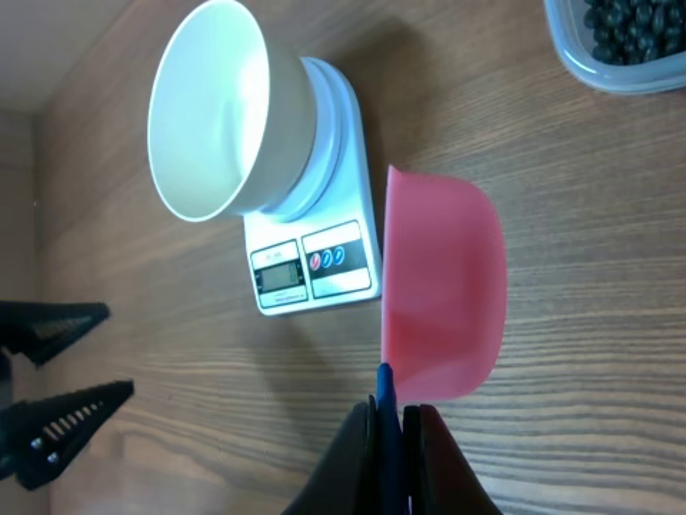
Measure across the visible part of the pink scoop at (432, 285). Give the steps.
True size ≈ 3.2 cm
Opposite edges: (383, 285), (505, 285)
Size in the image = 505 − 383 = 122 px
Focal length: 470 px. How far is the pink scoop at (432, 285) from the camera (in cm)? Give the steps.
Distance = focal length × true size ÷ size in the image = 470 × 3.2 ÷ 122 = 12.3 cm
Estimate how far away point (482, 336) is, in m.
0.12
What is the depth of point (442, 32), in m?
0.34
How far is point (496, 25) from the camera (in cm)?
31.8
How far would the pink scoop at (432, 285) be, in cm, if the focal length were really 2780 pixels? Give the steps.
Distance = focal length × true size ÷ size in the image = 2780 × 3.2 ÷ 122 = 72.9 cm
